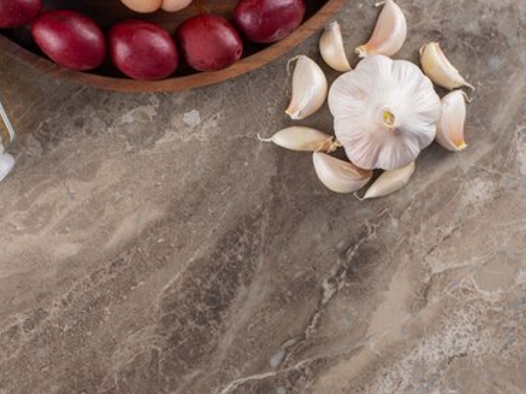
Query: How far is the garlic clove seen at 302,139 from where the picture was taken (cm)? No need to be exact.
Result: 63 cm
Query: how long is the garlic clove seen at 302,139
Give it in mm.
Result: 39 mm
